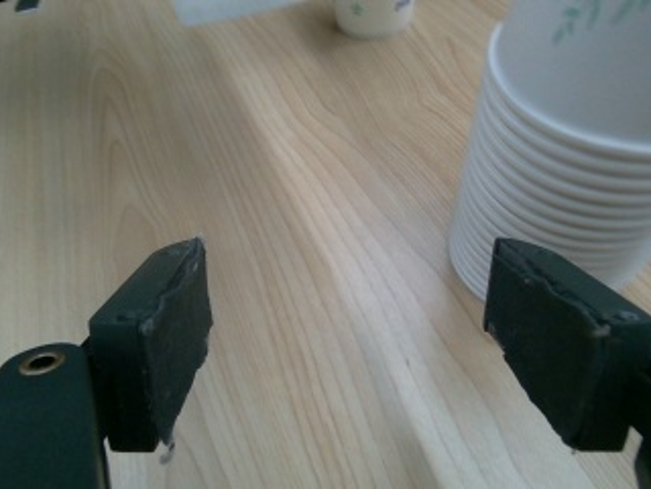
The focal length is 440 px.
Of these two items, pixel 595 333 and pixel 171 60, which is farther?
pixel 171 60

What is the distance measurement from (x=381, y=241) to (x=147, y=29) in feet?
0.890

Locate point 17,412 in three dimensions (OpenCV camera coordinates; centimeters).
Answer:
(-4.0, 2.2, 5.5)

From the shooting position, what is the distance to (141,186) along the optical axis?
0.245 meters

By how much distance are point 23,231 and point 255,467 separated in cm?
18.4

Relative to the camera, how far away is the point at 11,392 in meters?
0.059

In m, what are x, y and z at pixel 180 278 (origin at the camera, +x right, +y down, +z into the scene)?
(-0.028, 0.006, 0.083)

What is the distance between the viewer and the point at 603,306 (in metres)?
0.072

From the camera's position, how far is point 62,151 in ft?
0.887

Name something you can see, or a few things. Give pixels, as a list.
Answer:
- small printed cup (373, 17)

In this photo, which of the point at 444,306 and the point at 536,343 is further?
the point at 444,306

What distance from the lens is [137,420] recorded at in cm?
6.9

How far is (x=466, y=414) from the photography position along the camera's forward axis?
16.1cm

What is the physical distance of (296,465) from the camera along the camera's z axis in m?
0.157

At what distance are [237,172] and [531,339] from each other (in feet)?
0.621

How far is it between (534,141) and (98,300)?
19.2cm

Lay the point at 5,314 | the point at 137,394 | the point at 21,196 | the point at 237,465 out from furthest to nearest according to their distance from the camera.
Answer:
the point at 21,196, the point at 5,314, the point at 237,465, the point at 137,394

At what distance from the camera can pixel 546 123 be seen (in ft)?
0.362
